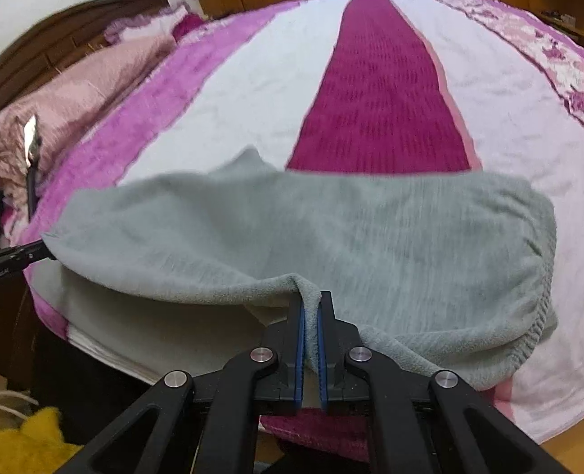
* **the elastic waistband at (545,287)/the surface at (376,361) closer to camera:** The surface at (376,361)
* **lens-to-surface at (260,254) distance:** 19.3 centimeters
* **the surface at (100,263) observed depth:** 19.2 centimeters
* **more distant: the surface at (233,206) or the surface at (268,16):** The surface at (268,16)
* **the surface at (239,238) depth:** 21.0 centimeters
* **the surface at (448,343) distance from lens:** 11.6 centimeters
